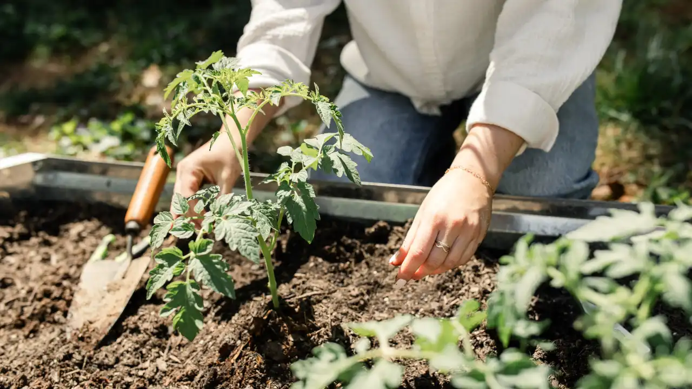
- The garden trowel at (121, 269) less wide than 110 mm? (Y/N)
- Y
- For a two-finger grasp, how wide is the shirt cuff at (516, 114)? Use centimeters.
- 10.3 cm
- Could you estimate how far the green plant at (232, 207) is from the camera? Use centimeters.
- 87.6 cm
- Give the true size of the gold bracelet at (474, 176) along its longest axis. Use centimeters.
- 5.6 cm
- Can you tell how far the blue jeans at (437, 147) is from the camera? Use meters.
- 1.339 m
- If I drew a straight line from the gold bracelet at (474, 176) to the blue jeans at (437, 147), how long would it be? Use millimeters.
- 352 mm
